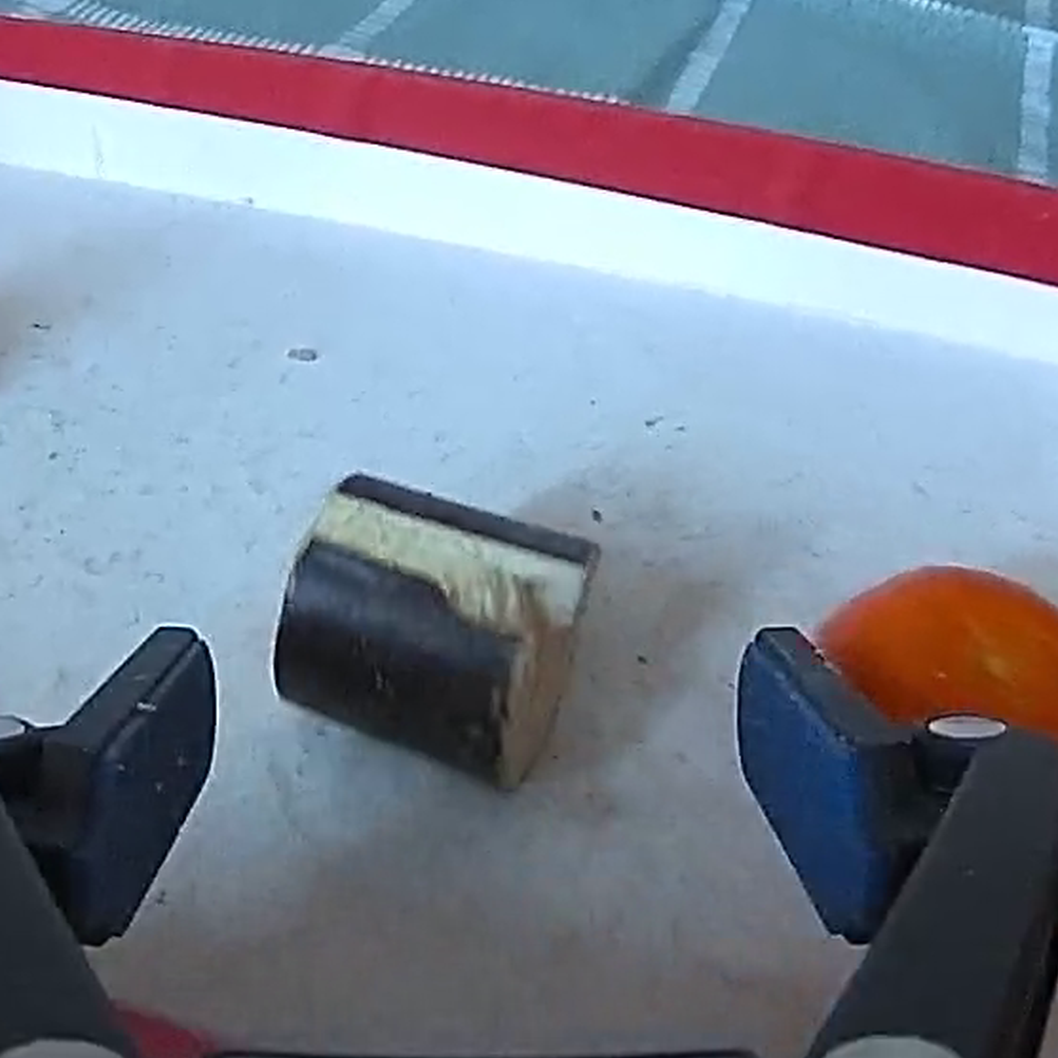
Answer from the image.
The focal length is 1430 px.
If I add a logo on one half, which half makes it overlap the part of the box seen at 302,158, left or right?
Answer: Left.
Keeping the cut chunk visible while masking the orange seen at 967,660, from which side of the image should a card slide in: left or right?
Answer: Right.
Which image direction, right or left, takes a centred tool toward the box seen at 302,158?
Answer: Left.
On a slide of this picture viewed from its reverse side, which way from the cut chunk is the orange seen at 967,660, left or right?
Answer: Left.
